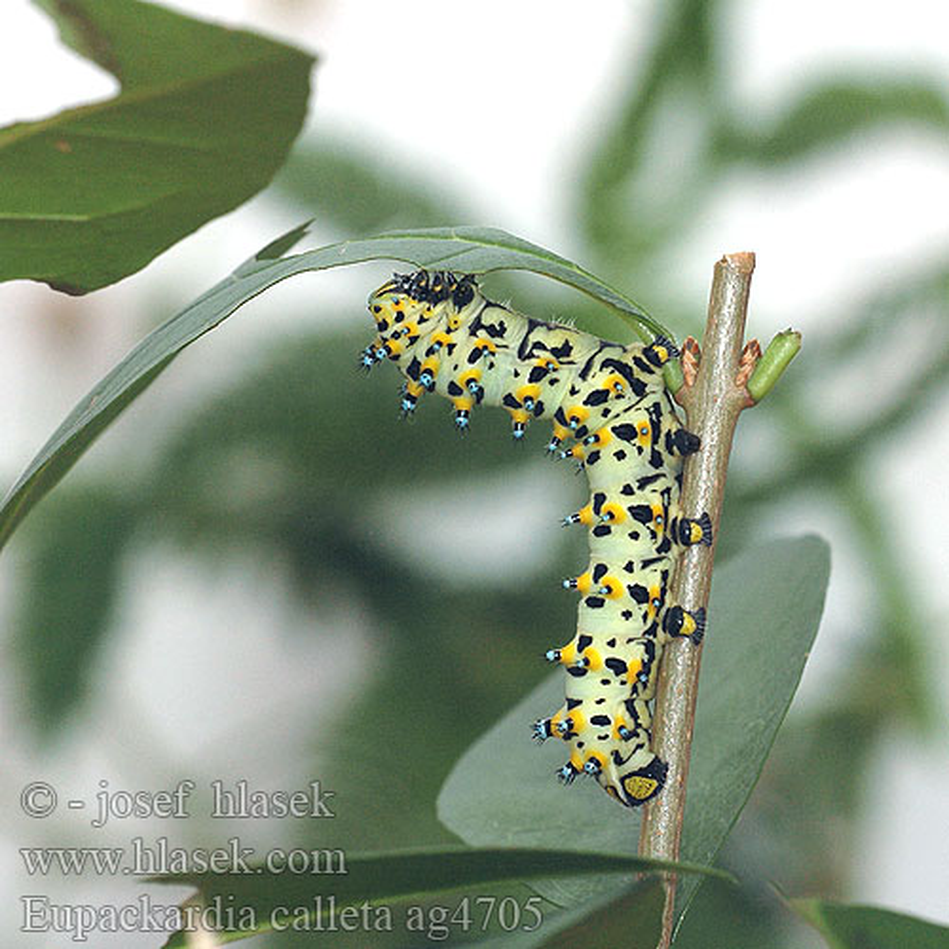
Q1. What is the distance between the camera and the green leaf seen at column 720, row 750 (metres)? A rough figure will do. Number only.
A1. 0.13

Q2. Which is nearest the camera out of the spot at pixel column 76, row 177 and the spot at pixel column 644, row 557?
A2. spot at pixel column 76, row 177

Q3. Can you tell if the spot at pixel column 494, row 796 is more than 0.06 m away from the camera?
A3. yes

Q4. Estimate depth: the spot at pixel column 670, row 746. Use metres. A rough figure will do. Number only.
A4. 0.13

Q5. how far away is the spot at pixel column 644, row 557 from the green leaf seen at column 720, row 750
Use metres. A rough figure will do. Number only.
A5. 0.03

